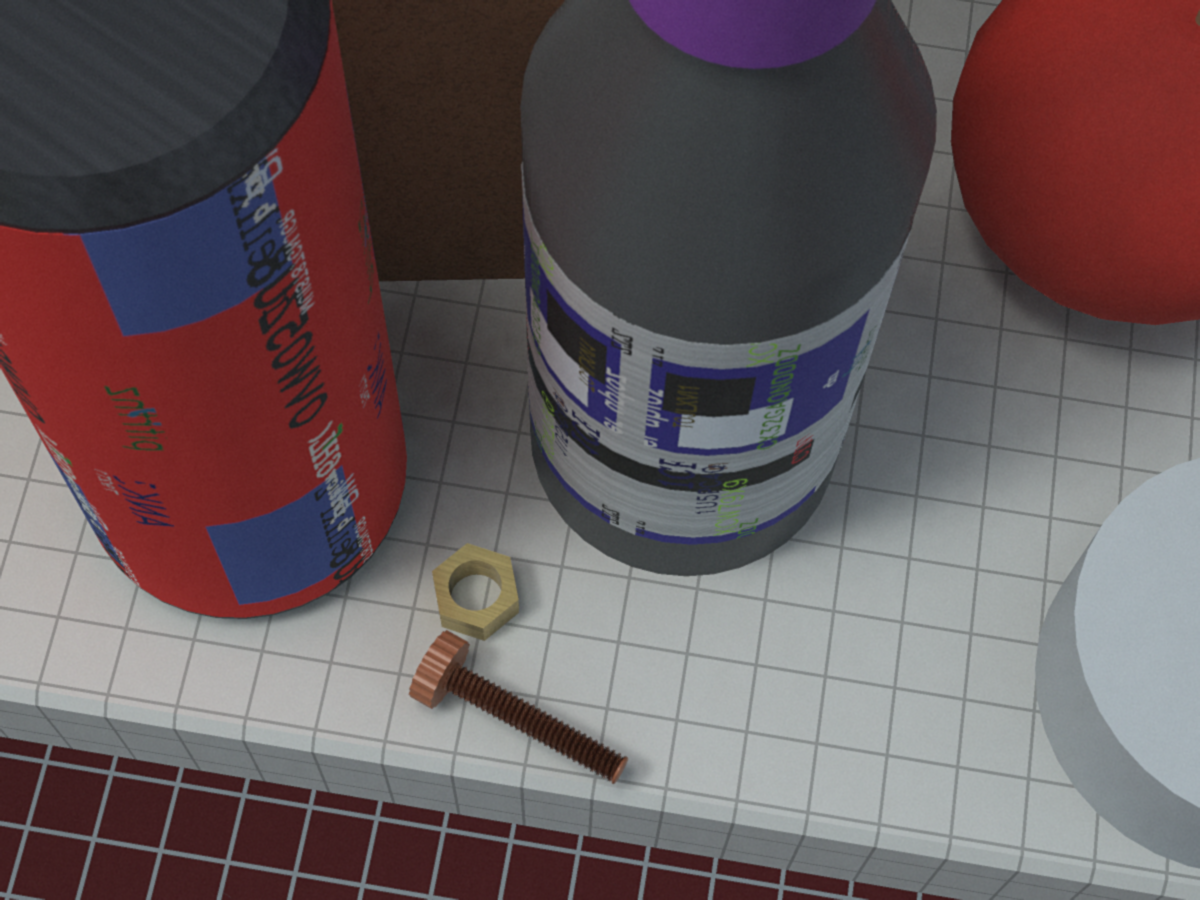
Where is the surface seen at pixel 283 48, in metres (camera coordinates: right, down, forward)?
(-0.034, -0.043, 0.220)

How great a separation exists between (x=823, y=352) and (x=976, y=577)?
8.4 cm

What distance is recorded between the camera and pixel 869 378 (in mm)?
354

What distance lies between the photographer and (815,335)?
264 millimetres

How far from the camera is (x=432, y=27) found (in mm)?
291

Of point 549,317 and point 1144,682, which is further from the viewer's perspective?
point 1144,682

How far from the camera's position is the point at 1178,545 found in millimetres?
313

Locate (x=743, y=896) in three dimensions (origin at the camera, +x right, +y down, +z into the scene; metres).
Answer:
(0.087, 0.272, 1.252)

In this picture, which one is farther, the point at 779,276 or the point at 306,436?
the point at 306,436

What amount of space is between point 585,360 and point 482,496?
0.070 metres

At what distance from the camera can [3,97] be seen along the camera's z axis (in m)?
0.216

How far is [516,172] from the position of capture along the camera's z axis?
0.327m

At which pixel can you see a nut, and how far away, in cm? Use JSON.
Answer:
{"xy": [469, 566], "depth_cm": 33.4}

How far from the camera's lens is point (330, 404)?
0.914 feet

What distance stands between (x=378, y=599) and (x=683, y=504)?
58 mm

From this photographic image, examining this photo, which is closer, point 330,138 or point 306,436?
point 330,138

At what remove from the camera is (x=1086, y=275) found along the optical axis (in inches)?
12.81

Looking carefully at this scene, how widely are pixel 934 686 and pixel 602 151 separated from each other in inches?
5.05
